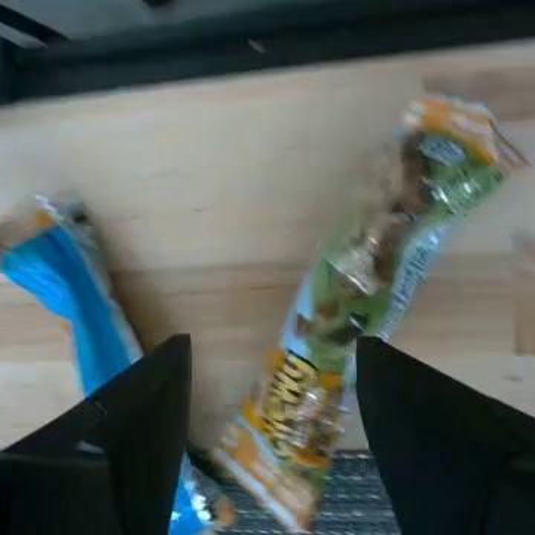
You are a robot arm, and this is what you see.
**How far left/right must the TCP travel to sit in line with the tan bar at pixel column 367, row 321? Round it. Write numbers in words.**
three centimetres to the right

**From the tips of the fingers, how far forward along the approach axis is the blue bar at pixel column 72, row 297? Round it. Write numbers in words.**
four centimetres

**From the tips of the fingers, how far forward along the approach axis is the tan bar at pixel column 367, row 321? Round it. Write numbers in words.**
three centimetres

**To center the gripper on the blue bar at pixel column 72, row 297, go left or right?**
left

